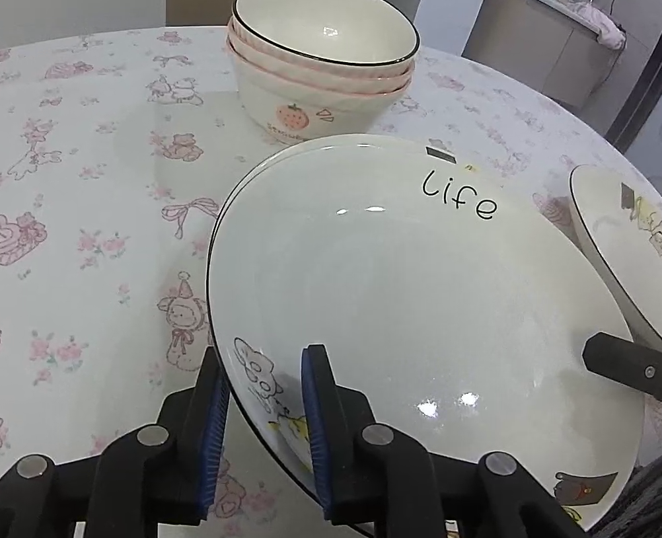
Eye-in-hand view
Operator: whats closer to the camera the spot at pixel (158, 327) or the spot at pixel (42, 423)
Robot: the spot at pixel (42, 423)
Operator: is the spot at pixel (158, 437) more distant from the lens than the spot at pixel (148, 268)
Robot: no
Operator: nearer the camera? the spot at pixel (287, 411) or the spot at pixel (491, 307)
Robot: the spot at pixel (287, 411)
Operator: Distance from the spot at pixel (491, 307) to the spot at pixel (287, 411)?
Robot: 129 millimetres
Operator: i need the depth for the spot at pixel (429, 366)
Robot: 177 millimetres
